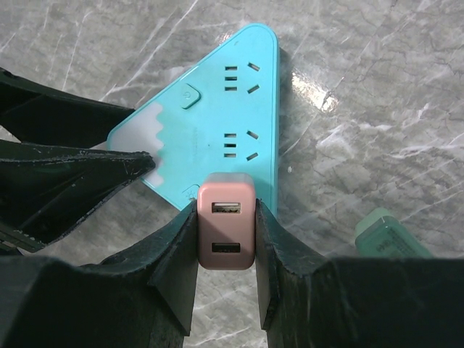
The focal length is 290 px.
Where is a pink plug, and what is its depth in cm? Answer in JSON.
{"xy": [226, 203], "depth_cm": 12.3}
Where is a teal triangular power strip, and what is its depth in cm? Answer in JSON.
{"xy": [212, 122], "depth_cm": 18.4}
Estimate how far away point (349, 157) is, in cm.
19.1
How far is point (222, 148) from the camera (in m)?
0.184
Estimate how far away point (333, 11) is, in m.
0.187
